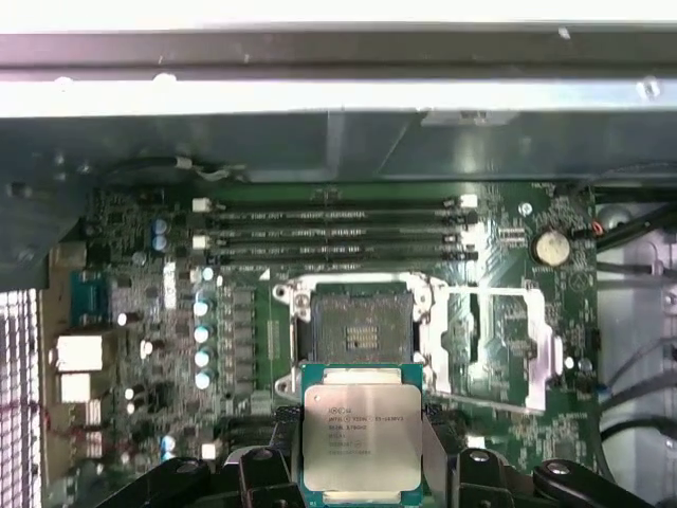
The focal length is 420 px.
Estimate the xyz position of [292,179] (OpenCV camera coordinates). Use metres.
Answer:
(-0.025, -0.045, 0.238)

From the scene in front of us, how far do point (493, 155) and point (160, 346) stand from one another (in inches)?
8.10

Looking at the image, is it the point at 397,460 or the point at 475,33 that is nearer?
the point at 475,33

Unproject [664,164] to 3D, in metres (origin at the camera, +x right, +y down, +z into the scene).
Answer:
(0.166, -0.047, 0.209)

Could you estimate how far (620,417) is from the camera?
10.41 inches

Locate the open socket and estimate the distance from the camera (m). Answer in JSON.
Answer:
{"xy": [362, 323], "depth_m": 0.245}

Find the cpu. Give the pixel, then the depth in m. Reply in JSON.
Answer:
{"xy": [362, 429], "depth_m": 0.150}

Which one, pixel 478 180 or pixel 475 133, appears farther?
pixel 478 180

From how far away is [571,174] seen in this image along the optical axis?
238 millimetres

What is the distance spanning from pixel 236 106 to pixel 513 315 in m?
0.212

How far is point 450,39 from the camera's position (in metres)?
0.096

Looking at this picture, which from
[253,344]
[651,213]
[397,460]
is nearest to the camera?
[397,460]

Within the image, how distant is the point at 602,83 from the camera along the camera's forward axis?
0.098 m

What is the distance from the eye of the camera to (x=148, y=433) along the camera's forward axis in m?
0.241

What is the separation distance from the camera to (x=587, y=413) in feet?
0.825

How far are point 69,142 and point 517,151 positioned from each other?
0.596 ft

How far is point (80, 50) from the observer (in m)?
0.094

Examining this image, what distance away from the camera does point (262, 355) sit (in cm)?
24.5
